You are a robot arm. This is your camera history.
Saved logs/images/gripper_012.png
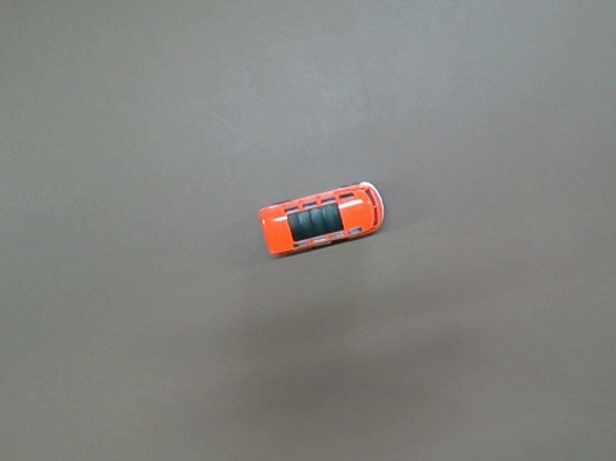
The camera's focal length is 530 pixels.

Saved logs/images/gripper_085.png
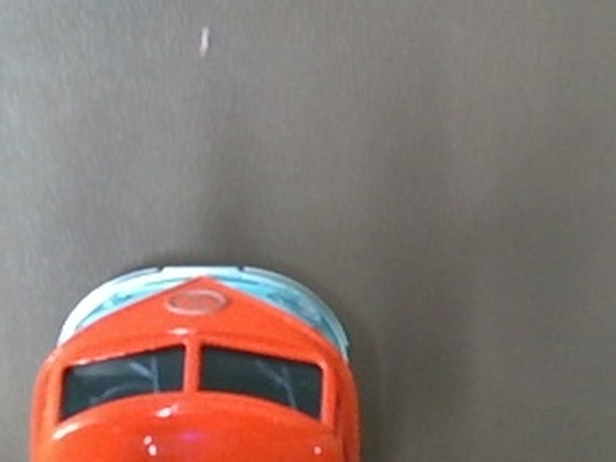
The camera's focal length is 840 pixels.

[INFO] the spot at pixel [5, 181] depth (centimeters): 15.2
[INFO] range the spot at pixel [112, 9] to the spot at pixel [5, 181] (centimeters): 3.7
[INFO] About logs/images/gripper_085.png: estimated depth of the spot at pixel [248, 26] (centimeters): 15.4
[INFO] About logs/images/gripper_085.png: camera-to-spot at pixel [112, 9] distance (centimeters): 15.2
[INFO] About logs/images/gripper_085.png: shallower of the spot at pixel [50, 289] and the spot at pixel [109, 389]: spot at pixel [109, 389]
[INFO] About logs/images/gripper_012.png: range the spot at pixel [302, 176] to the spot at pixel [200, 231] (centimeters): 12.3
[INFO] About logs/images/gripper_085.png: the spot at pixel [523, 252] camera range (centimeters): 16.1
